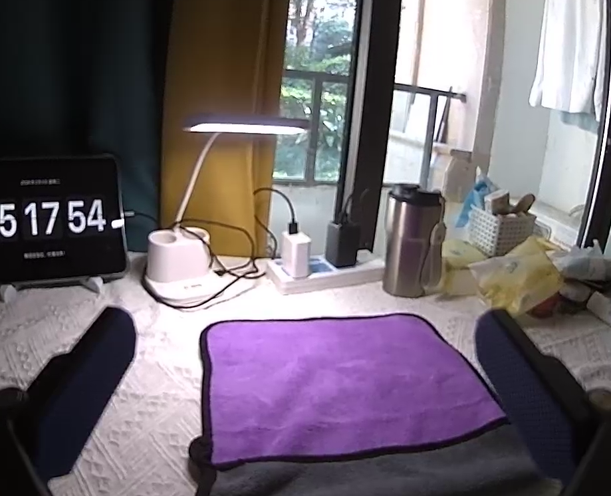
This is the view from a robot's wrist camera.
| extra depth of the tablet clock at <43, 219> over pixel <549, 414> | 16 in |
| white textured tablecloth pixel | <39, 340> |
| the lit desk lamp range from camera | 22 in |
| folded towel position in the image | <344, 385> |
